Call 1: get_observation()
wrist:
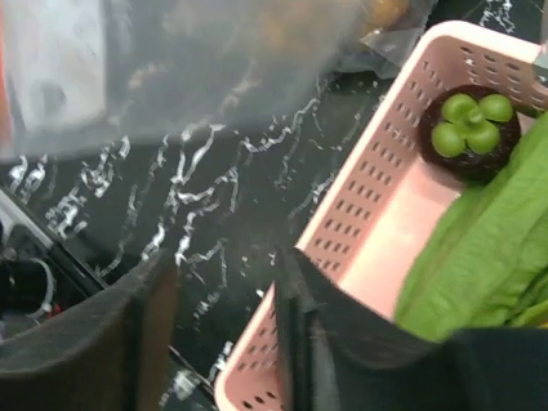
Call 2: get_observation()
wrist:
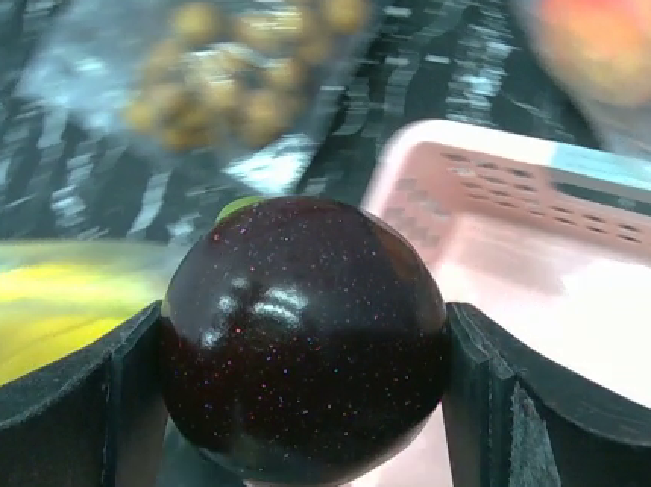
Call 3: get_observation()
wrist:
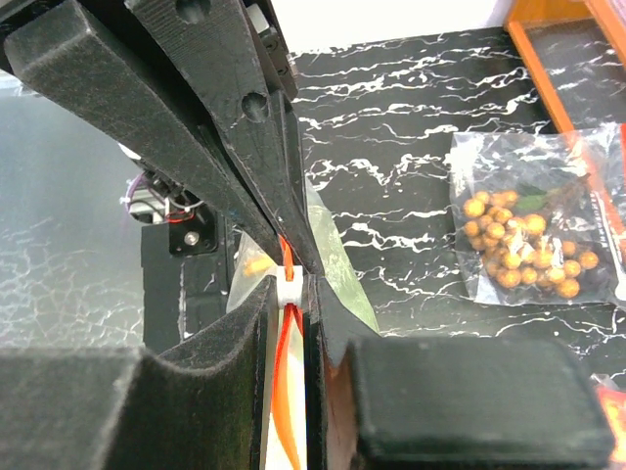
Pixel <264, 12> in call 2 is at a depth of 13.8 inches.
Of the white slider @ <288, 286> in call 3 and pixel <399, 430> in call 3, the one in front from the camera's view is pixel <399, 430> in call 3.
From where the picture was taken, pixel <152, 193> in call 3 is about 22.9 inches away.
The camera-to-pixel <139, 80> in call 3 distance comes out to 3.8 inches.
